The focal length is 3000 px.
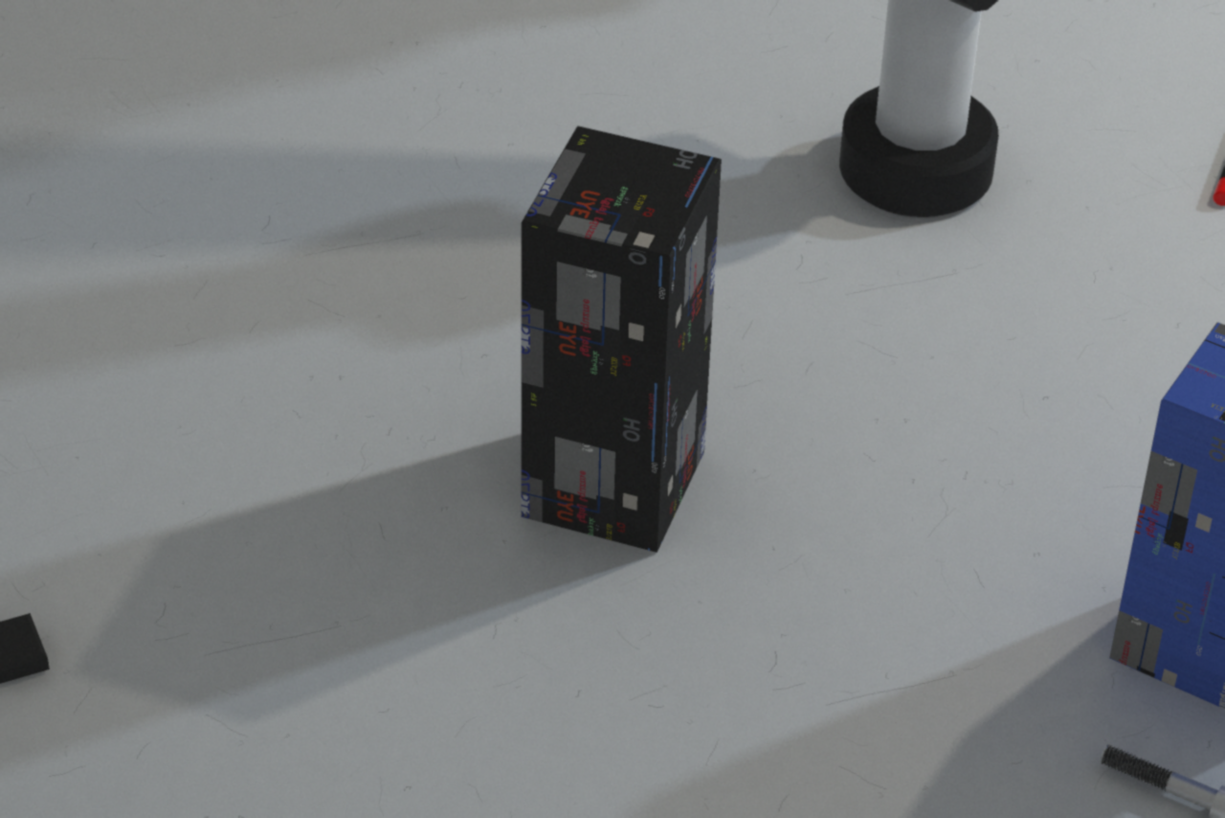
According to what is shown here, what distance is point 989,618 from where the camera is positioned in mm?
1409

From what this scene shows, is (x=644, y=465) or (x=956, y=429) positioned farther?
(x=956, y=429)

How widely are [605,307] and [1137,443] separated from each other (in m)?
0.314

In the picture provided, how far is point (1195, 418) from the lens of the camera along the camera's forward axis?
1274 mm

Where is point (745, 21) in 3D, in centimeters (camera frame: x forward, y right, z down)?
(175.1, 7.7, -22.6)

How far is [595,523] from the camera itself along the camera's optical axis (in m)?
1.435

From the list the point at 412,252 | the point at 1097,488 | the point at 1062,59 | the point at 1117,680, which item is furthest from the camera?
the point at 1062,59

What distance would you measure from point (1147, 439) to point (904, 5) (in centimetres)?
25.8

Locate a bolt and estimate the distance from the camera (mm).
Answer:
[1167,780], 1325 mm

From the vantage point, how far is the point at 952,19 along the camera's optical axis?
5.090 ft

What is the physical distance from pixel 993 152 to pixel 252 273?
1.322 ft

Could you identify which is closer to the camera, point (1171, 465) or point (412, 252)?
point (1171, 465)

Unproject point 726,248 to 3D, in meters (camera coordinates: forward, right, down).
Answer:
(1.601, 0.061, -0.086)

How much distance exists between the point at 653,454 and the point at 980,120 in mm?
348

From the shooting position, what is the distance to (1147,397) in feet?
4.994

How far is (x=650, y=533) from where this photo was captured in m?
1.427

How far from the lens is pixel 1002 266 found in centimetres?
159.5

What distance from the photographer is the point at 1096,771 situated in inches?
52.83
